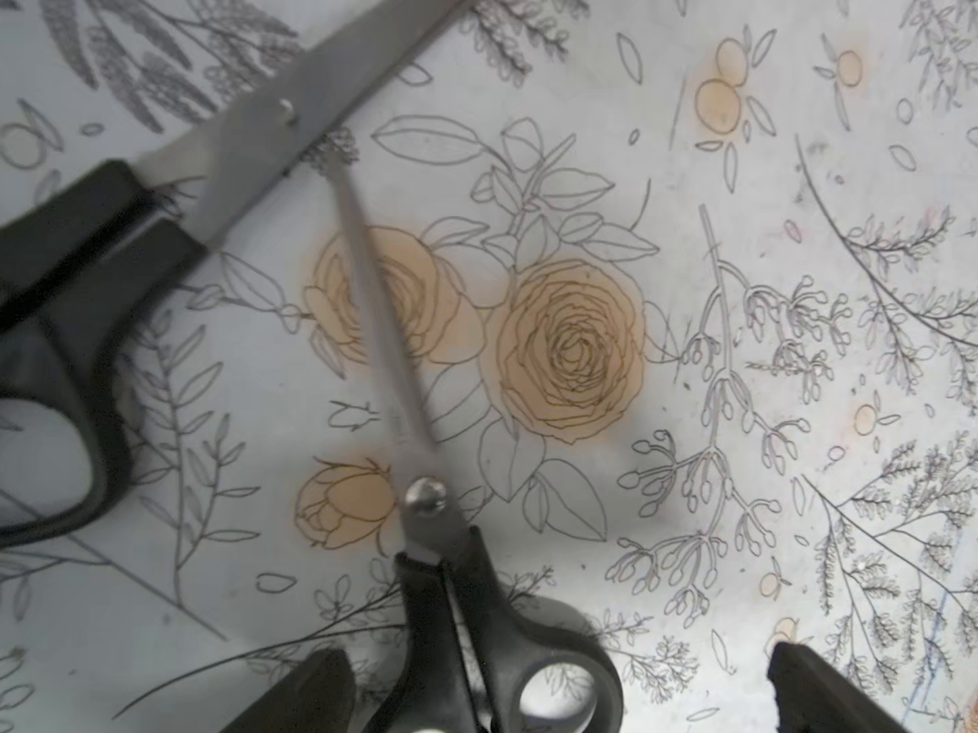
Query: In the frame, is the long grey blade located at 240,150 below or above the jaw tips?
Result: above
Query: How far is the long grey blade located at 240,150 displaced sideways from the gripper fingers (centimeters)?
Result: left by 5.2 cm
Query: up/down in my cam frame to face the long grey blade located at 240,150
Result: up
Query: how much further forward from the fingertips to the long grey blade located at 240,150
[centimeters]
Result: 2.4 cm
